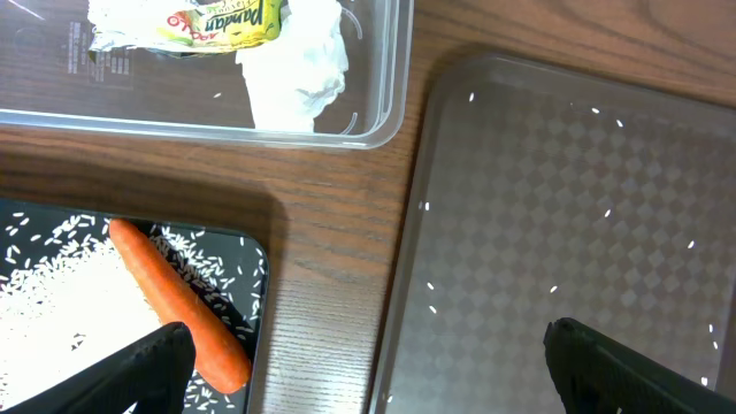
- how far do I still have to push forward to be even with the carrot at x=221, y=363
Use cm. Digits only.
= 10.4
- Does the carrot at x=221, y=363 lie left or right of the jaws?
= left
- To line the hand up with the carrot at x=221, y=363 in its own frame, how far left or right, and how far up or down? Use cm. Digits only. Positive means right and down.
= -9.8, 12.9
